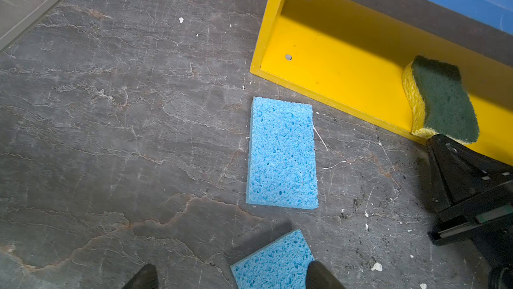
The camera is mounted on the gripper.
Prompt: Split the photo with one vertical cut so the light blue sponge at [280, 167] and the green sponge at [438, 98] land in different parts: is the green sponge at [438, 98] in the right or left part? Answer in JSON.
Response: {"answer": "right"}

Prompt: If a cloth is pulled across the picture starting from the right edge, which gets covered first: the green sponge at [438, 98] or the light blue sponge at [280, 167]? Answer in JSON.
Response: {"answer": "the green sponge"}

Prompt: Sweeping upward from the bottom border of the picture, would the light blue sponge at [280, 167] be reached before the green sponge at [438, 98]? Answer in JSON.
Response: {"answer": "yes"}

